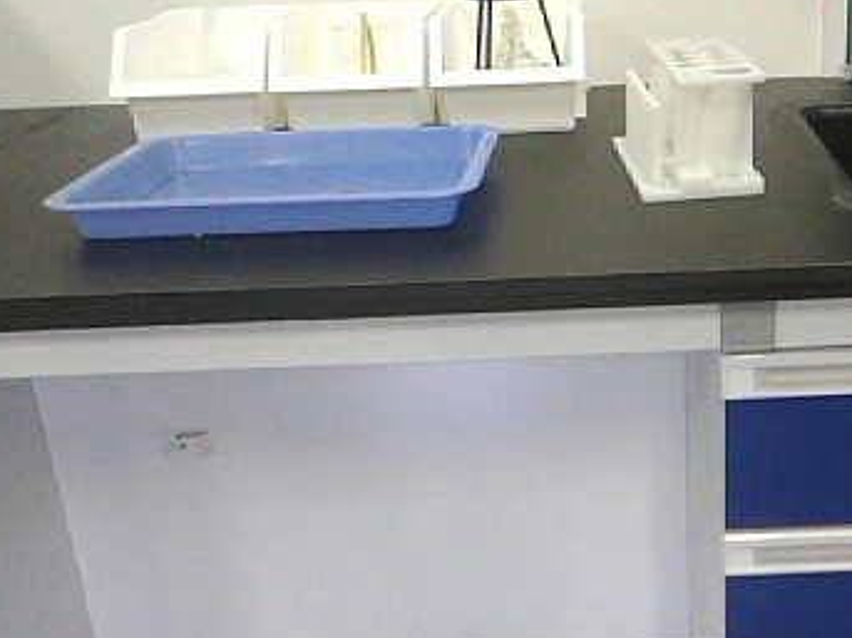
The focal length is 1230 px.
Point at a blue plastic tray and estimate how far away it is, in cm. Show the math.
Location: (117, 202)
Endpoints: (60, 189), (482, 174)
Apparent size = sqrt((482 - 60)^2 + (189 - 174)^2) = 422 px
Actual size: about 33.2 cm
Depth = focal length * actual size / apparent size = 1230 * 33.2 / 422 = 96.8 cm
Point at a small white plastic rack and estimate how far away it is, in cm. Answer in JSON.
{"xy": [686, 147], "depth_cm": 100.8}
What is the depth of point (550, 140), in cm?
121.1
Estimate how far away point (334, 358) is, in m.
0.859
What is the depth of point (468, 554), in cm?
134.0
